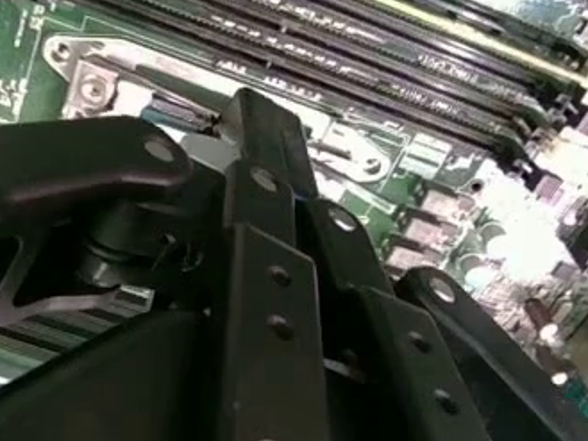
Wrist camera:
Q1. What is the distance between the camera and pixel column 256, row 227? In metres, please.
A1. 0.107

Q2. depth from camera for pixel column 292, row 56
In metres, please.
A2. 0.190

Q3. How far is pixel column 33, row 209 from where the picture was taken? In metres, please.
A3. 0.090

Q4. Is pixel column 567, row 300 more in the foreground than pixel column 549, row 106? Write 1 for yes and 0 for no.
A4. 0

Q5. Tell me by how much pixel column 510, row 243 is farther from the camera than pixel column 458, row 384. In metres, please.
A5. 0.125

